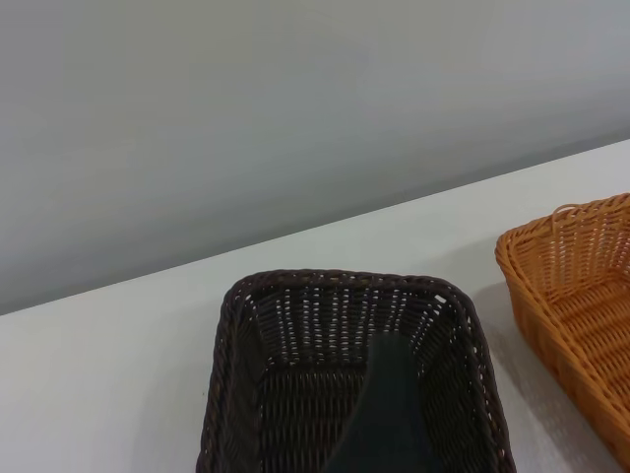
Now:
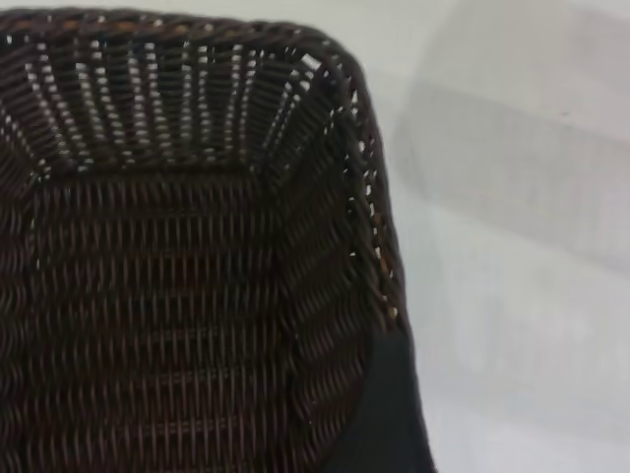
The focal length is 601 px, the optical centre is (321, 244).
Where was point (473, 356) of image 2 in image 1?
out of view
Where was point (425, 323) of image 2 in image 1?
out of view
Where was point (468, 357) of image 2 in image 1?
out of view
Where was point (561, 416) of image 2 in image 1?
out of view
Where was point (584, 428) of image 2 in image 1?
out of view
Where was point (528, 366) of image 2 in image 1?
out of view
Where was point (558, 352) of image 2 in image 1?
out of view
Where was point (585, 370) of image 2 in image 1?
out of view
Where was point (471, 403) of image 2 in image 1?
out of view
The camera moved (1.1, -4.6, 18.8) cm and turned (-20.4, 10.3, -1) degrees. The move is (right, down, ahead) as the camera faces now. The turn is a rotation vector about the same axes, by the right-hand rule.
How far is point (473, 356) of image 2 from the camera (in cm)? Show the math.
Match in image 1: out of view, so can't triangulate
Estimated depth ≈ 39.4 cm
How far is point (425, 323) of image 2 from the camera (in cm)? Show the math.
Match in image 1: out of view, so can't triangulate
Estimated depth ≈ 39.6 cm
